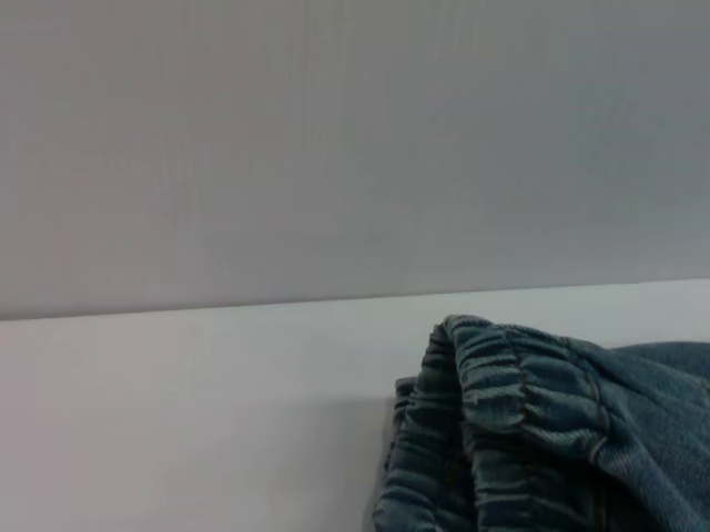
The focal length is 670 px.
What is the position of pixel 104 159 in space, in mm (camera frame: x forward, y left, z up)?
(277, 99, 45)

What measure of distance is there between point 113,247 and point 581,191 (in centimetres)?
21.8

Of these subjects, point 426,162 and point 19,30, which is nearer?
point 19,30

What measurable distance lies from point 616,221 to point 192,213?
0.204 meters

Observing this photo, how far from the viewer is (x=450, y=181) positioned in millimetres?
305

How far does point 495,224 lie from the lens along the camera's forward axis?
1.070 ft

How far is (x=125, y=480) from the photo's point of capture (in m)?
0.262

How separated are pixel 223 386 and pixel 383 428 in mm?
72

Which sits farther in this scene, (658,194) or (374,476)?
(658,194)

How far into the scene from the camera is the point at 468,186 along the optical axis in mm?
308

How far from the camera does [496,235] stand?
0.331 meters

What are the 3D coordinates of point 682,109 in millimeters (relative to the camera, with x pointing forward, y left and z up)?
(297, -145, 70)

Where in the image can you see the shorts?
(506, 382)

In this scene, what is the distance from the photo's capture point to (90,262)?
1.023 ft

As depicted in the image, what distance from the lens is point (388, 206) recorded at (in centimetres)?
31.0

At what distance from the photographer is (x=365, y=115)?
277mm

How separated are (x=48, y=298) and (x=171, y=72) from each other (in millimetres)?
134
